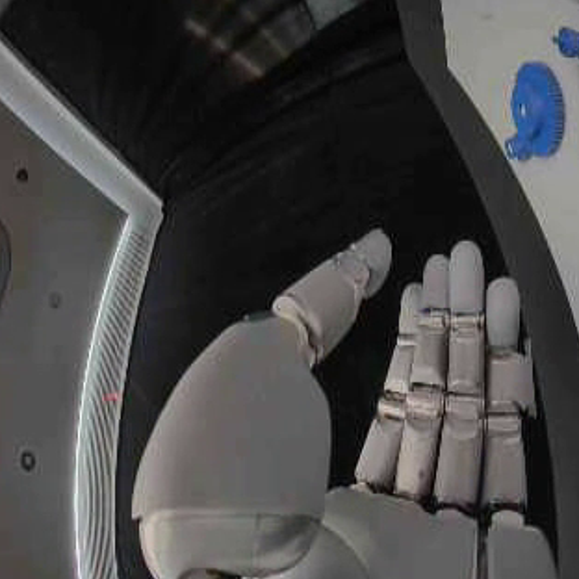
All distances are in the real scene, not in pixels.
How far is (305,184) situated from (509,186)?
0.882m

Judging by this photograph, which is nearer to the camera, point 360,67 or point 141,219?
point 360,67

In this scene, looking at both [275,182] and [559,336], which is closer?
[559,336]

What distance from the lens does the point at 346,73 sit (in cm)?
119.8

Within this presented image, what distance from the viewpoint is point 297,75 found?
134.5 centimetres

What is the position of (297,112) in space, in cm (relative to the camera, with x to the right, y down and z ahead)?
(1.6, -80.6, 132.8)

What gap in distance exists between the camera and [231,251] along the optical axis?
113.0cm

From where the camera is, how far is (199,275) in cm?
120.8

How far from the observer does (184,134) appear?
1594 millimetres

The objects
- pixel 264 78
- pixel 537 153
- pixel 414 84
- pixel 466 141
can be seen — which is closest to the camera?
pixel 537 153

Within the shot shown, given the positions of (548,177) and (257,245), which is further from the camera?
(257,245)

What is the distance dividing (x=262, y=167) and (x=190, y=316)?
682 mm

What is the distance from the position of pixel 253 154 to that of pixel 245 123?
1.013 feet

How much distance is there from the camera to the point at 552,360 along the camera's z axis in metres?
0.157

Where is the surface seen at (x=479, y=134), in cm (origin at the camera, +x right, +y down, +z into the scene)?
(23.0, -17.5, 24.4)

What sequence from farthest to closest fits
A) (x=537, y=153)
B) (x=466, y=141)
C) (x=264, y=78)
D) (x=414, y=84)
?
(x=264, y=78) > (x=414, y=84) > (x=466, y=141) > (x=537, y=153)

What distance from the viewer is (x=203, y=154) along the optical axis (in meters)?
1.706

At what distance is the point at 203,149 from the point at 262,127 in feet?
1.572

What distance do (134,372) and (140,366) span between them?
0.071 metres

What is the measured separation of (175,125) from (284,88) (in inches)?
29.07

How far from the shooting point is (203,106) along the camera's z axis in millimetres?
1462

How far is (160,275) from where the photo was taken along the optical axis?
1.473m

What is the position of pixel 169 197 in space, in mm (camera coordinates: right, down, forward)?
(-960, -601, 1901)
